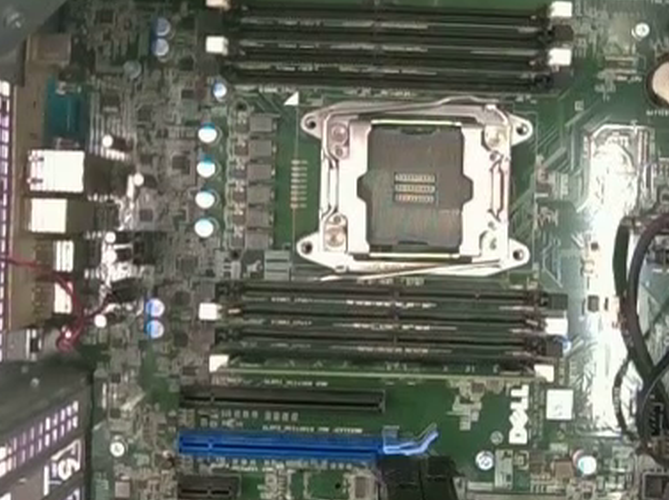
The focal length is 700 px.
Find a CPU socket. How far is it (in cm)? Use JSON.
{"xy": [414, 178], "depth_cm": 31.7}
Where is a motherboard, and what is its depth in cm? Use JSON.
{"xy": [346, 245], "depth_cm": 31.3}
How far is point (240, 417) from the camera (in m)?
0.320
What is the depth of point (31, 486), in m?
0.267
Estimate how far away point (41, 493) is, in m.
0.278
